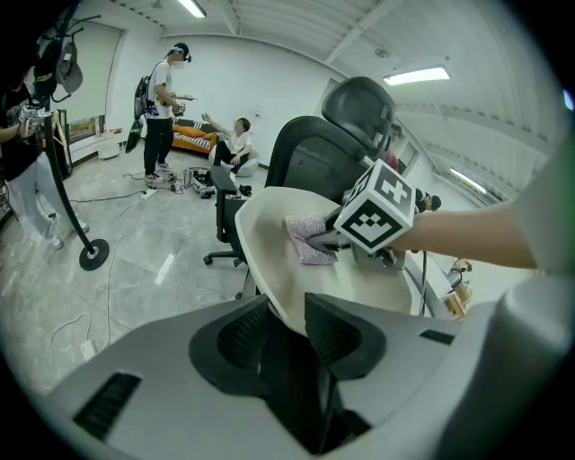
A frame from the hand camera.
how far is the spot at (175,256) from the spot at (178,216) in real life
467 millimetres
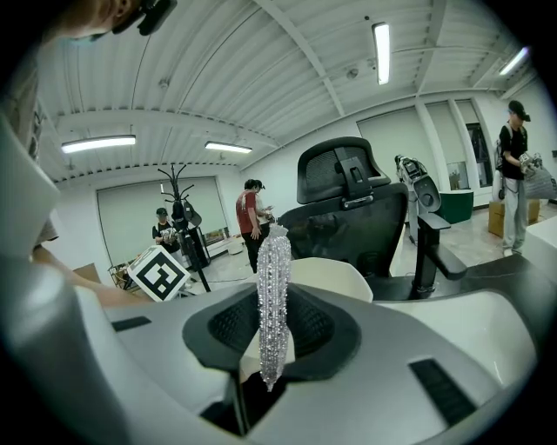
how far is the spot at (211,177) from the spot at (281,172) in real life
2309 millimetres
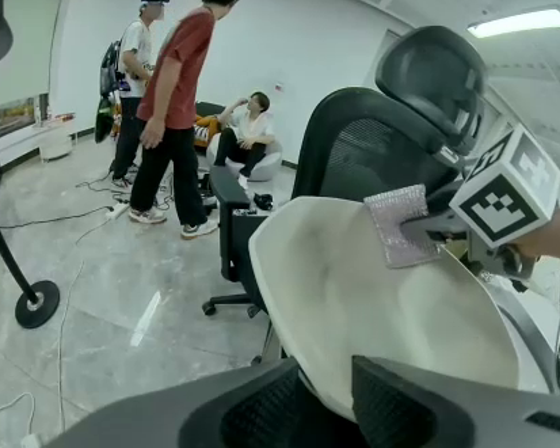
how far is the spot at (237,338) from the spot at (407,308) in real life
896 millimetres
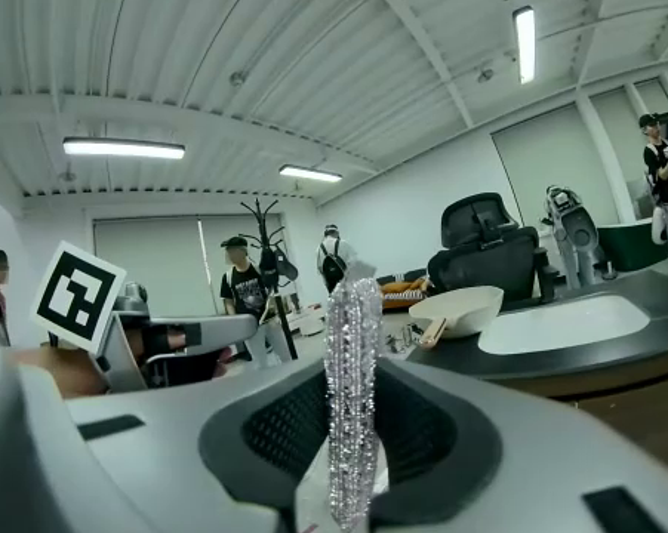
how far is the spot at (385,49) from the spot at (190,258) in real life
4007 millimetres
